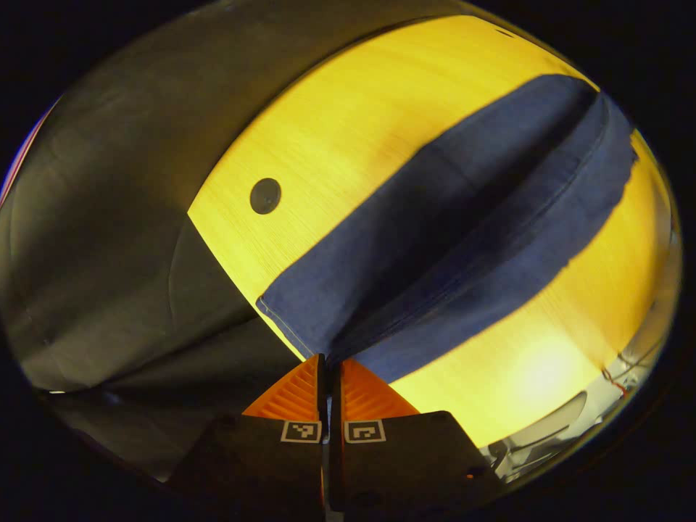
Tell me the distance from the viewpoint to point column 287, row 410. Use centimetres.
about 7.4 cm
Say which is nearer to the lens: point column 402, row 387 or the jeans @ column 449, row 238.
the jeans @ column 449, row 238
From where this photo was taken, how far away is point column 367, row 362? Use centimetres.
about 18.7 cm
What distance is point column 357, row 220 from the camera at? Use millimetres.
about 178 mm
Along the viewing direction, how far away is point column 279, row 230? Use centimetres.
about 20.4 cm
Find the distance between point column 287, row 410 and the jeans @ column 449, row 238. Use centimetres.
about 15.6 cm
